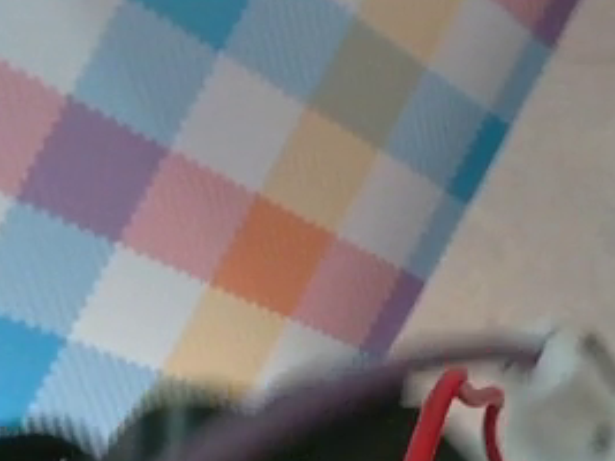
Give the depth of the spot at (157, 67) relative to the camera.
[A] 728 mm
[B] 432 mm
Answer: [A]
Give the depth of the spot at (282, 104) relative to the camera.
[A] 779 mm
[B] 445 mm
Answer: [A]
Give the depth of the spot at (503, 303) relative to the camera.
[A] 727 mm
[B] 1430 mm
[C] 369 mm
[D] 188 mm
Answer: [A]
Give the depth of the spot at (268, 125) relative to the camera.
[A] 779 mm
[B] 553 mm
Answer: [A]
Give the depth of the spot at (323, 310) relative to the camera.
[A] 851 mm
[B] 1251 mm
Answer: [A]
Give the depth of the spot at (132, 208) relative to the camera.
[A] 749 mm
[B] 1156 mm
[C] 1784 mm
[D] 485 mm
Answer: [A]
